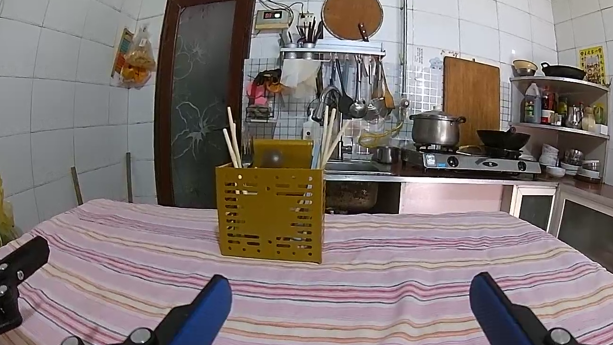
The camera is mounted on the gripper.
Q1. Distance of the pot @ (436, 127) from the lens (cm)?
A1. Roughly 131.6 centimetres.

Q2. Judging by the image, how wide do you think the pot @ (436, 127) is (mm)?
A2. Maybe 230 millimetres.

